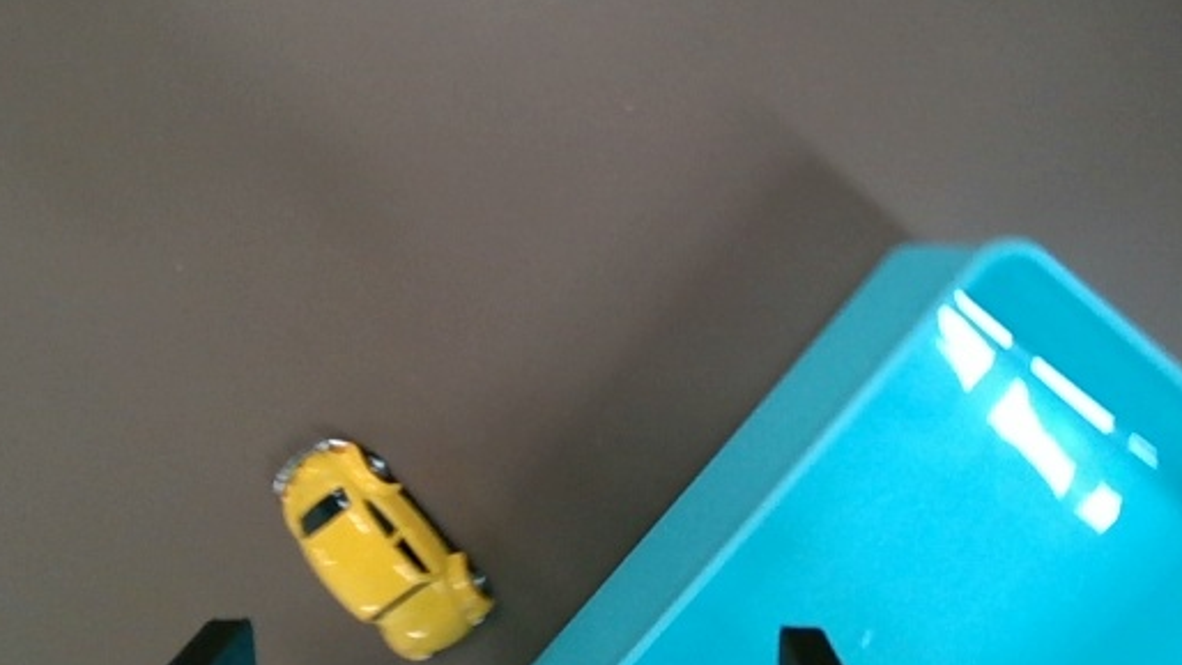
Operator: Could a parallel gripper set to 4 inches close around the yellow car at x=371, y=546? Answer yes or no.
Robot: yes
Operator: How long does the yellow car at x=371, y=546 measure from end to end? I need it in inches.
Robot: 4.2 inches
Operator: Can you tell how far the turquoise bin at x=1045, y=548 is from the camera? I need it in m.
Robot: 0.399 metres
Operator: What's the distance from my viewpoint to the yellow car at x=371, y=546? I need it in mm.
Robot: 370 millimetres
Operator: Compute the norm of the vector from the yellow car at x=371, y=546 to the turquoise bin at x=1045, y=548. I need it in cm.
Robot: 29.8 centimetres
